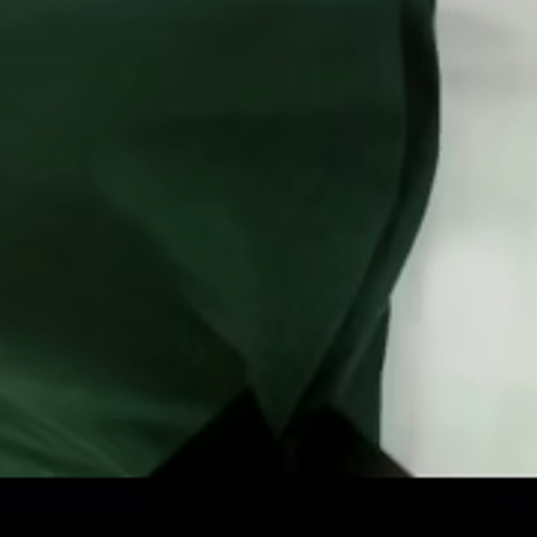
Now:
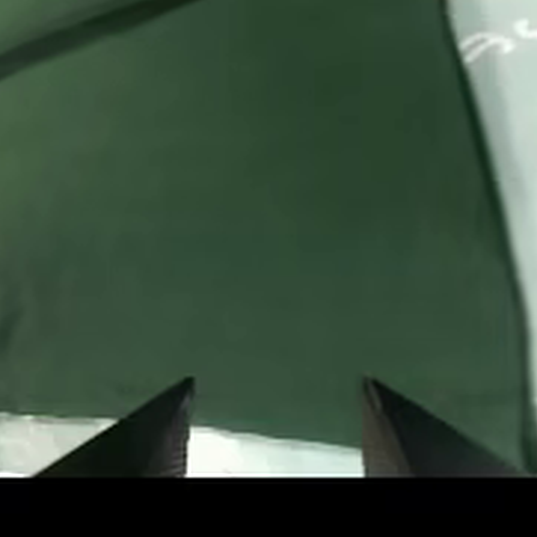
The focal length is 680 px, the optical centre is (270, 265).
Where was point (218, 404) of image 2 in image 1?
out of view
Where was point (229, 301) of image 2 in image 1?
out of view
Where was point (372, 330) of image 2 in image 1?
out of view
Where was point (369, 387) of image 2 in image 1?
on the gripper
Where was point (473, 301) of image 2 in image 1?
out of view
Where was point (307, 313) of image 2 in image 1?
out of view
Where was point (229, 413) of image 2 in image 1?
out of view
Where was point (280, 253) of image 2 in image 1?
out of view
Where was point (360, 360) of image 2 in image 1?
out of view
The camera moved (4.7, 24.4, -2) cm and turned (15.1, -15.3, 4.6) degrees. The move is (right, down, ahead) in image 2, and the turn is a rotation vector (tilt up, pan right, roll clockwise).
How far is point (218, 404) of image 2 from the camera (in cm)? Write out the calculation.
Match in image 1: out of view, so can't triangulate
Depth ≈ 32.3 cm
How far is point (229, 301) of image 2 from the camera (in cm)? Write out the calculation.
Match in image 1: out of view, so can't triangulate
Depth ≈ 30.1 cm
